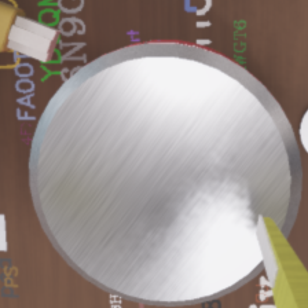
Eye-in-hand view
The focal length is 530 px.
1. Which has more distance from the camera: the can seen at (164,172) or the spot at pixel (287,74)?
The spot at pixel (287,74)
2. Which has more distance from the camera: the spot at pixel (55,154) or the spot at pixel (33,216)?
The spot at pixel (33,216)
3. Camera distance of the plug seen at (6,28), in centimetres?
Roughly 17.6 centimetres
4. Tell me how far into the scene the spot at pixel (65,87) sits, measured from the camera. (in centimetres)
Roughly 16.1 centimetres
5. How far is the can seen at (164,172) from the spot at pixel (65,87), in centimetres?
Roughly 4.0 centimetres
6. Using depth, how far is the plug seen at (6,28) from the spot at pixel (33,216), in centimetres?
Roughly 7.5 centimetres
